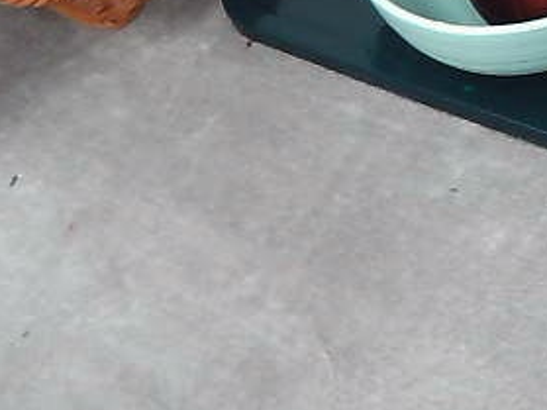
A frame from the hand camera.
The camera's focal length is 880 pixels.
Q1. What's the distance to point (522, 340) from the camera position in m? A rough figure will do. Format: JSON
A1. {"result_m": 0.29}

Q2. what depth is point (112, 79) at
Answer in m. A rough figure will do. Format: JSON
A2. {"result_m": 0.41}

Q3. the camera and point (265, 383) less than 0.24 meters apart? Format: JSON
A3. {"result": false}

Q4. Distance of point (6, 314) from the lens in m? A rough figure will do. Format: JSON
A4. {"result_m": 0.37}

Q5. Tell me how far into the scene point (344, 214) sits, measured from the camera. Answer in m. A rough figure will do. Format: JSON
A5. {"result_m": 0.34}

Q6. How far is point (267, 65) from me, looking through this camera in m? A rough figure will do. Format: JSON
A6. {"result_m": 0.38}

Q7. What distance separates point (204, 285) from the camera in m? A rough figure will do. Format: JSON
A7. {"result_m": 0.34}

